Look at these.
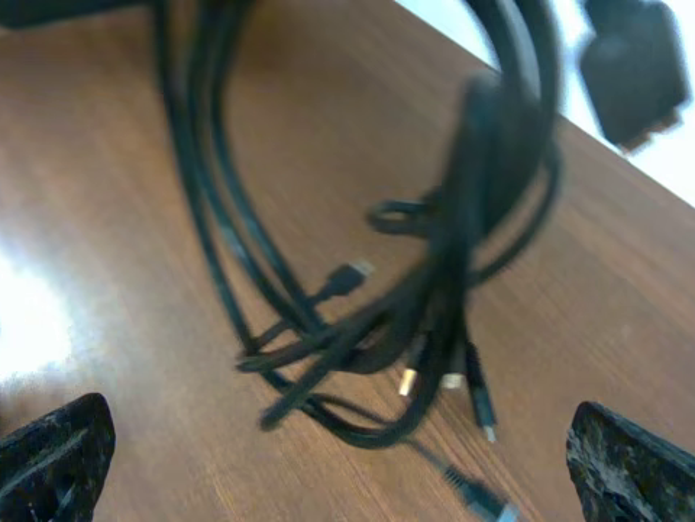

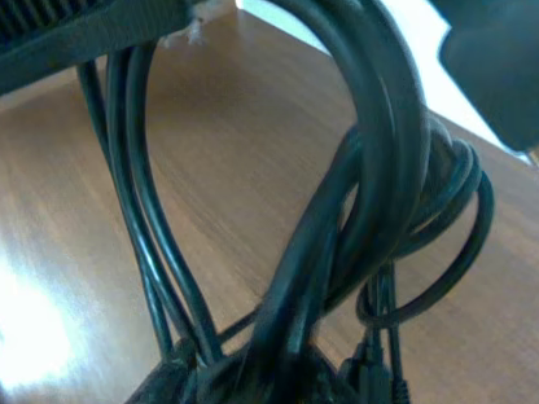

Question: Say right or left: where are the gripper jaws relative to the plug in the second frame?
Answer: Left

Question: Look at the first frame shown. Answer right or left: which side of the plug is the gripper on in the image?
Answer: Left

